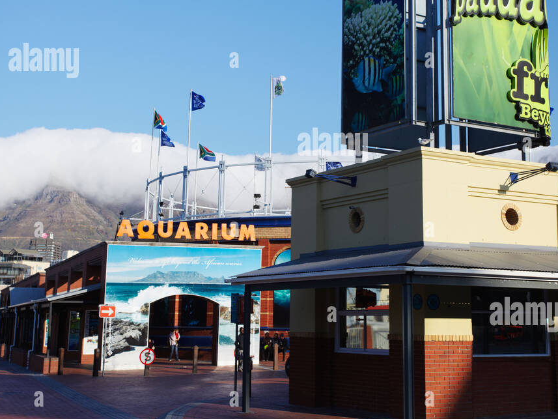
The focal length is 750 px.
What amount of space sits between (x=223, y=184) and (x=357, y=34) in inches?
1626

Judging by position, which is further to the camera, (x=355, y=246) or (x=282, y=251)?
(x=282, y=251)

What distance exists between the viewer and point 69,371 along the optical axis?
114ft

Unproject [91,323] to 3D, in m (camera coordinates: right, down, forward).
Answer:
(-10.49, 6.37, 43.23)

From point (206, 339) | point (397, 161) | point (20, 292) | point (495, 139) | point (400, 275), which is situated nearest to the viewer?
point (400, 275)

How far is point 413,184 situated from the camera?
16.3m

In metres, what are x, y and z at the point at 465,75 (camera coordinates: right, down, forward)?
(4.78, -3.44, 18.80)

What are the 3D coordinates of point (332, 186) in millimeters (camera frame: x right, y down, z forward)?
(1383, -608, 19302)

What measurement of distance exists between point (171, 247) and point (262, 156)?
25.5m

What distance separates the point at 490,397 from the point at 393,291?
3.13 meters

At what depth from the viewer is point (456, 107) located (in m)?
18.5

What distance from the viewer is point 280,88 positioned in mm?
62918

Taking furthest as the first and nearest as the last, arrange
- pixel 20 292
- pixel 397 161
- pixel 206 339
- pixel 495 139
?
pixel 20 292 → pixel 206 339 → pixel 495 139 → pixel 397 161

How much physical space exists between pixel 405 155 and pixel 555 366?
241 inches

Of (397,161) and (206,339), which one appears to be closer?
(397,161)

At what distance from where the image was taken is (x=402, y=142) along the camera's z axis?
20.9 metres

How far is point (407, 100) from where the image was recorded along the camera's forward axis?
19.0 metres

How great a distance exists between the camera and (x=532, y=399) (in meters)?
16.9

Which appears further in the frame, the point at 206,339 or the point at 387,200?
the point at 206,339

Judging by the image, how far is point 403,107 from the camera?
18955 millimetres

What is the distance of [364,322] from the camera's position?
18165 mm

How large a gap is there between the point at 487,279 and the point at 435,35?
7.49m

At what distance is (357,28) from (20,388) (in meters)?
16.4
